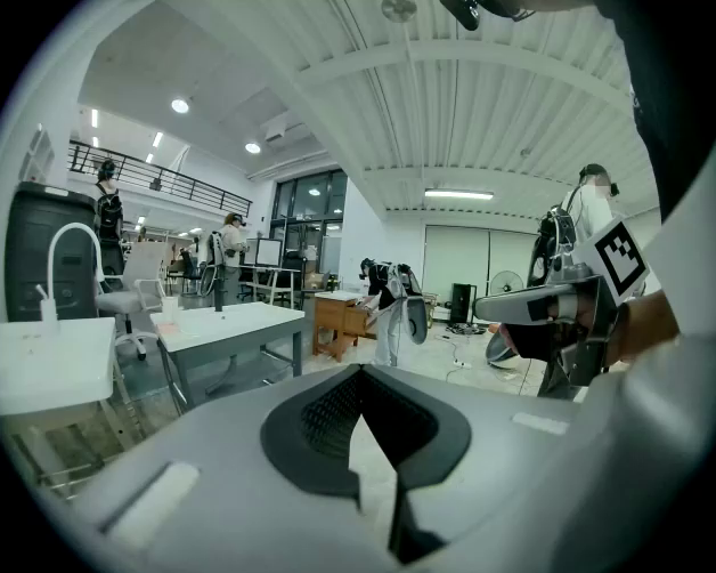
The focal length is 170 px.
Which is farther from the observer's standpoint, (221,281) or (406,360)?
(406,360)

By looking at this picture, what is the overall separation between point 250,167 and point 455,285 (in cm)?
837.8

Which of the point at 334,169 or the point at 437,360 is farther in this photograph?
the point at 334,169

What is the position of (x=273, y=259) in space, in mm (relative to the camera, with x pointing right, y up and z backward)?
(-1352, 426, -2576)

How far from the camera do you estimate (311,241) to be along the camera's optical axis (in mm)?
5815

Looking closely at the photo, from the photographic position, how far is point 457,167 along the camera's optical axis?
7.174 ft

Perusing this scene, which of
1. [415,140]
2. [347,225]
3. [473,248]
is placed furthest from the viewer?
[347,225]

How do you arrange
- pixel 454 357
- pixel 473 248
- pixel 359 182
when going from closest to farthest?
1. pixel 454 357
2. pixel 359 182
3. pixel 473 248

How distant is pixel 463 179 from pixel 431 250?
7.361 feet

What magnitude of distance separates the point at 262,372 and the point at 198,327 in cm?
48.1

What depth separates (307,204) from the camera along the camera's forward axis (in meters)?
5.833

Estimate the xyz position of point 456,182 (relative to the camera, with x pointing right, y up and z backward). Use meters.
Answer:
(1.685, 1.781, -2.453)

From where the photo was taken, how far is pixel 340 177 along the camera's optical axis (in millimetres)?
5331

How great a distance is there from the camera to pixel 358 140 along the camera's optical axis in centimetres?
193.5

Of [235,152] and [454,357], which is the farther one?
[235,152]

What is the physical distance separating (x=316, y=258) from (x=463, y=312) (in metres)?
4.682

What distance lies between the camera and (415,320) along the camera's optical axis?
5.340 feet

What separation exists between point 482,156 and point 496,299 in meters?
2.954

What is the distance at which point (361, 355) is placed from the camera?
2169mm

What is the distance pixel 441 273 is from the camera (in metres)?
4.346

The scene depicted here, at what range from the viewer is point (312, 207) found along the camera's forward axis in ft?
18.871

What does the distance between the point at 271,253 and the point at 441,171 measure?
3.027 meters

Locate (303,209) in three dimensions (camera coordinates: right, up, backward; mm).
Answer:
(-1989, 2831, -5888)
